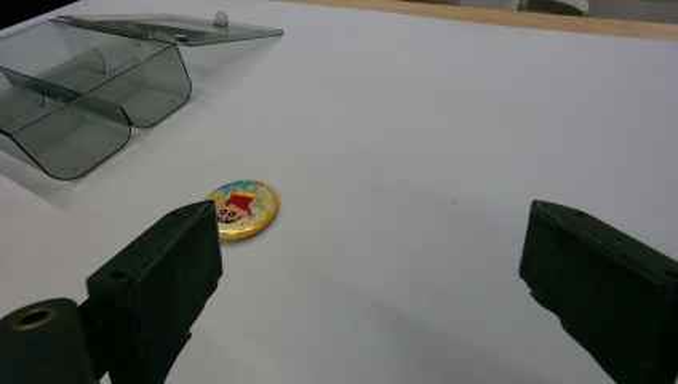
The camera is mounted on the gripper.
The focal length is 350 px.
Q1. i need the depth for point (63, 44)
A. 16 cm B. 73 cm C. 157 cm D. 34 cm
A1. D. 34 cm

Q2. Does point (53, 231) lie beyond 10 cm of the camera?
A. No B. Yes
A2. B. Yes

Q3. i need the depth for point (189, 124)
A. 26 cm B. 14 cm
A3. A. 26 cm

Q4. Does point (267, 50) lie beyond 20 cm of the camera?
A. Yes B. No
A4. A. Yes

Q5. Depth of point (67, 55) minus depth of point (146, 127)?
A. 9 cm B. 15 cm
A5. A. 9 cm

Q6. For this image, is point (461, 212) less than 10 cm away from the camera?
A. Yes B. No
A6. B. No

